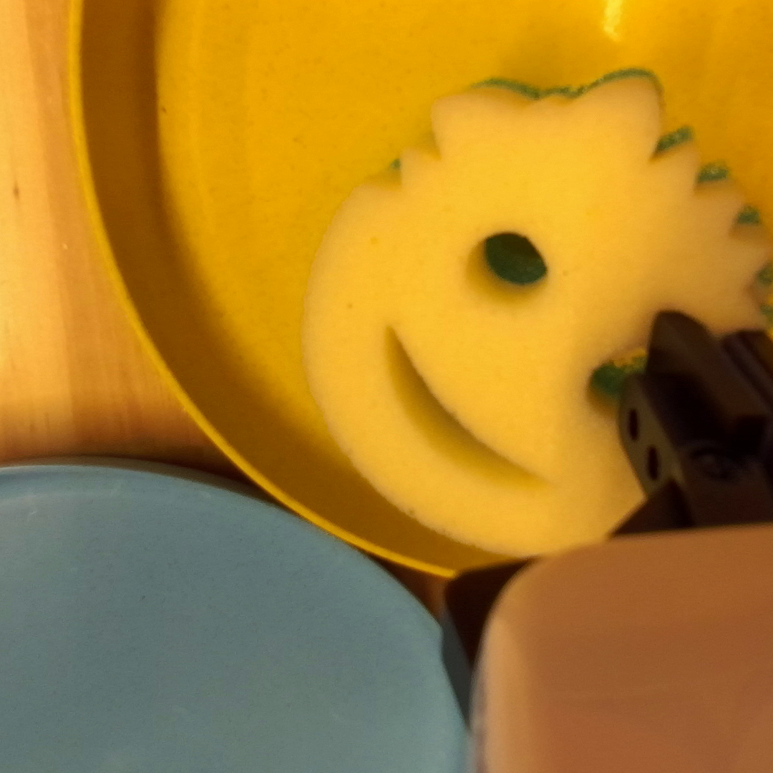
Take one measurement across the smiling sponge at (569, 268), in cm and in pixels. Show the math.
True size ≈ 9.4 cm
Endpoints: (370, 483), (688, 140)
Size in pixels = √((688 − 370)² + (483 − 140)²) = 468 px
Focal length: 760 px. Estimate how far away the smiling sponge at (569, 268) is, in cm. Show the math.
Distance from the camera = focal length × true size ÷ size in pixels = 760 × 9.4 ÷ 468 = 15.3 cm
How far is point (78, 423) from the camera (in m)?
0.217
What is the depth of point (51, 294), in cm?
20.3
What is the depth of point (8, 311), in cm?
20.3
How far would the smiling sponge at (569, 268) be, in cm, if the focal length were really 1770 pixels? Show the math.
Distance from the camera = focal length × true size ÷ size in pixels = 1770 × 9.4 ÷ 468 = 35.6 cm
